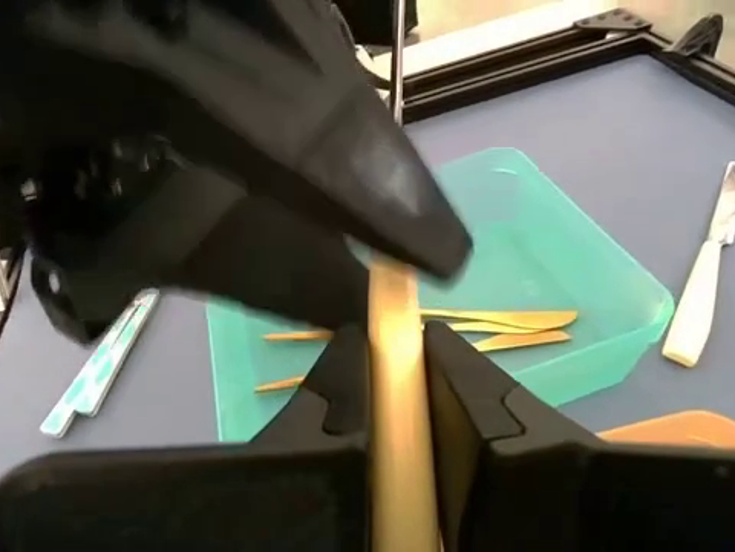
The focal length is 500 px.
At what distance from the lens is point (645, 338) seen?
0.896 ft

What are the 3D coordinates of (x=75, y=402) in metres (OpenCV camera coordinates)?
(-0.216, 0.094, 0.355)

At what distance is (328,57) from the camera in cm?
8.9

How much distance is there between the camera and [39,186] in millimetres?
113

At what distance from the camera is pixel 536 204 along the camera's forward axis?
14.96 inches

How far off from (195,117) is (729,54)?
2.768 meters

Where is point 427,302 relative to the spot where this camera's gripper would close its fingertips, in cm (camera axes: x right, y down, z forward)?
(4.1, 0.2, 27.1)

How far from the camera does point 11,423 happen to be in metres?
0.365

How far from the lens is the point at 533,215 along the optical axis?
1.273ft

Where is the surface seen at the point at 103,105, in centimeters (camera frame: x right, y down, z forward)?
(-4.2, -2.7, 7.6)

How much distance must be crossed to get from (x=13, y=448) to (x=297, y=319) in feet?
1.162

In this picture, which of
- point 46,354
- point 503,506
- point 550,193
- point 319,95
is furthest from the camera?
point 46,354

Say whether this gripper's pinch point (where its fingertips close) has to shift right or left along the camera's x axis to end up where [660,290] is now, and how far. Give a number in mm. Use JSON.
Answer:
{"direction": "right", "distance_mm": 153}

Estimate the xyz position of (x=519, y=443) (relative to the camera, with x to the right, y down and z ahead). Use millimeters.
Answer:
(19, 21, 62)

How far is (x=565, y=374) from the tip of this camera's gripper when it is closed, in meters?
0.203

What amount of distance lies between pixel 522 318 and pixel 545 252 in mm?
64

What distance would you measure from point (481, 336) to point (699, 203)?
0.711ft

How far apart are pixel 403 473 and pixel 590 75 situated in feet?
1.985

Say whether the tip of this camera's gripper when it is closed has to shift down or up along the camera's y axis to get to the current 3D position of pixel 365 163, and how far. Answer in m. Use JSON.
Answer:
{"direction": "up", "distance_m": 0.038}

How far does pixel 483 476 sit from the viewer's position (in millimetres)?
65

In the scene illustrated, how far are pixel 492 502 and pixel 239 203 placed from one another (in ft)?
0.297

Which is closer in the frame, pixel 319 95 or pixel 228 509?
pixel 228 509

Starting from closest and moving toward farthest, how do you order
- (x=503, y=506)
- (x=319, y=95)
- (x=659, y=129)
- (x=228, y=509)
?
(x=228, y=509) < (x=503, y=506) < (x=319, y=95) < (x=659, y=129)

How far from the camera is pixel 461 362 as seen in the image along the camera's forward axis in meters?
0.088

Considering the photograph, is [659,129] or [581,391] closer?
[581,391]

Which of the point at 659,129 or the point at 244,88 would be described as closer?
the point at 244,88

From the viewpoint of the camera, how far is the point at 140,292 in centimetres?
12.6
